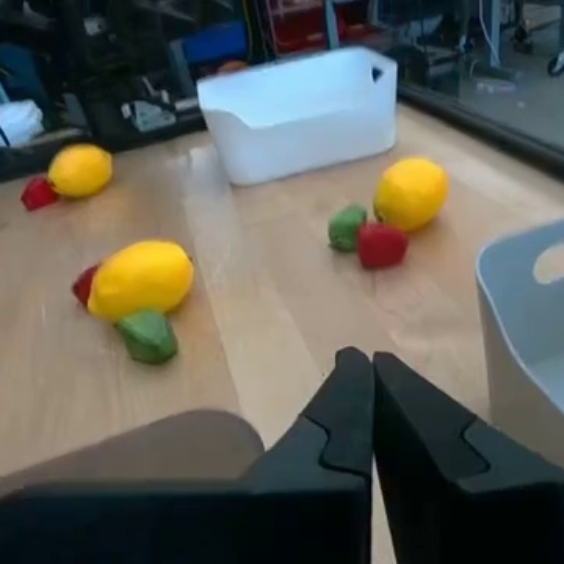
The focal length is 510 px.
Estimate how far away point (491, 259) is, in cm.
21.4
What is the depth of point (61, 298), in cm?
38.8
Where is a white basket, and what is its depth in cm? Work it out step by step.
Position in the image: (287, 122)
Edges: (211, 135), (395, 93)
Apparent span = √((395 - 211)² + (135 - 93)²) = 189 px
Physical span ≈ 18.0 cm
Depth = focal length · physical span / apparent span = 510 · 18.0 / 189 = 48.6 cm
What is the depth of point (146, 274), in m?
0.327
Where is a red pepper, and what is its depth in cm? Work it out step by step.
Position in the image: (381, 242)
Edges: (357, 246), (406, 246)
Apparent span = 406 - 357 = 49 px
Physical span ≈ 3.3 cm
Depth = focal length · physical span / apparent span = 510 · 3.3 / 49 = 34.3 cm
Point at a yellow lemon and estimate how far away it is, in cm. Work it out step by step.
Position in the image: (141, 281)
Edges: (91, 287), (193, 270)
Apparent span = √((193 - 91)² + (287 - 270)²) = 103 px
Physical span ≈ 6.5 cm
Depth = focal length · physical span / apparent span = 510 · 6.5 / 103 = 32.2 cm
